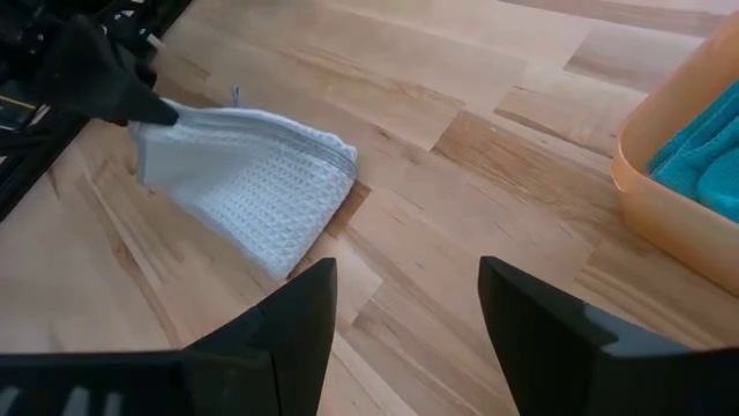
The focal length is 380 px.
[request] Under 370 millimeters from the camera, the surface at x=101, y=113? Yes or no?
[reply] Yes.
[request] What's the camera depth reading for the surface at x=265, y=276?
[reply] Estimated at 273 millimeters.
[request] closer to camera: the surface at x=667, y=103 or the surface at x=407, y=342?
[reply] The surface at x=667, y=103 is closer to the camera.
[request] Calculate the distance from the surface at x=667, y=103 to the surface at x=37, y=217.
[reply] They're about 610 millimeters apart.
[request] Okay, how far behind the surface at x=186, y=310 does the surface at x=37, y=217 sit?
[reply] About 158 millimeters.
